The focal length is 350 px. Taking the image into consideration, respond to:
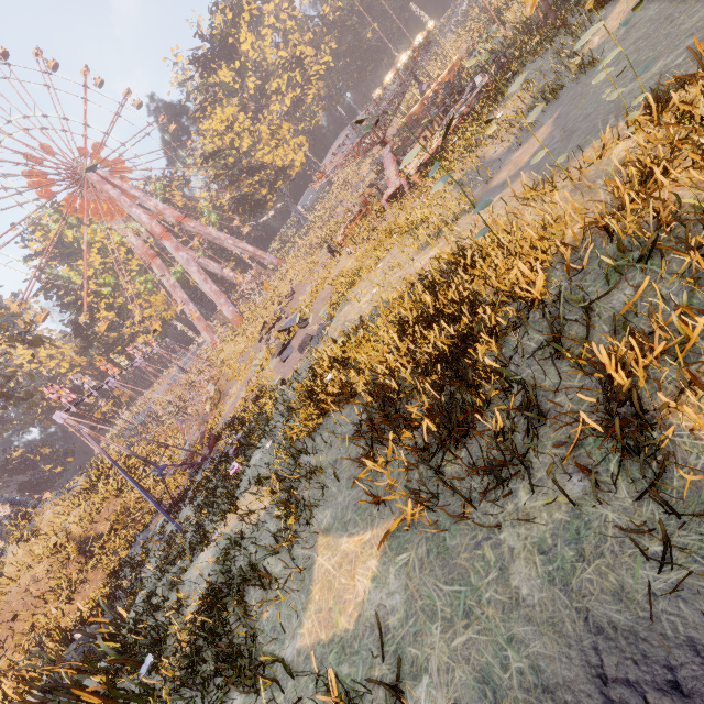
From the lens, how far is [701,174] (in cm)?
360

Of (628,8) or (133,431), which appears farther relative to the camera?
(133,431)

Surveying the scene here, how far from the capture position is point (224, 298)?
4834cm

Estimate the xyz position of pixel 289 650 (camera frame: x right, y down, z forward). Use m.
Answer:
(-0.70, 3.35, 3.95)

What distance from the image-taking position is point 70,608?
1811 cm

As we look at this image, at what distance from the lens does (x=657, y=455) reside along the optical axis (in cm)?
253

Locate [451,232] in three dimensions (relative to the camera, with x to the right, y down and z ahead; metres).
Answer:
(2.44, -2.92, 8.62)

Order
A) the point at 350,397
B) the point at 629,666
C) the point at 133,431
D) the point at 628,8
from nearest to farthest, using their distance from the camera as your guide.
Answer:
the point at 629,666
the point at 350,397
the point at 628,8
the point at 133,431

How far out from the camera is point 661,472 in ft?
7.45

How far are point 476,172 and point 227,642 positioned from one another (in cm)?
1292

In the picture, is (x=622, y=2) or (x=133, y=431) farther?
(x=133, y=431)

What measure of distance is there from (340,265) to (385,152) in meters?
7.52

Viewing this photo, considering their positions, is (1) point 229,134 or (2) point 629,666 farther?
(1) point 229,134

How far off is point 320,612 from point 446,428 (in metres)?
2.50

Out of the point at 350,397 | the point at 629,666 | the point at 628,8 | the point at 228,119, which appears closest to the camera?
the point at 629,666

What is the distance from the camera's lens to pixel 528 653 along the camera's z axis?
238cm

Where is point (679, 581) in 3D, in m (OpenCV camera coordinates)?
(1.93, 1.35, 2.08)

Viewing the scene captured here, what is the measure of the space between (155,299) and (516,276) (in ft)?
198

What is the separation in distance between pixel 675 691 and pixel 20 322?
34006 millimetres

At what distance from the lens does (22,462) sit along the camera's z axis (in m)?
52.8

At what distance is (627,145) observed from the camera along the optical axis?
4.92 meters

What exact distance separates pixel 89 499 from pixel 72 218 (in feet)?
225

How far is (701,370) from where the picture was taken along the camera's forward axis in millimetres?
2623
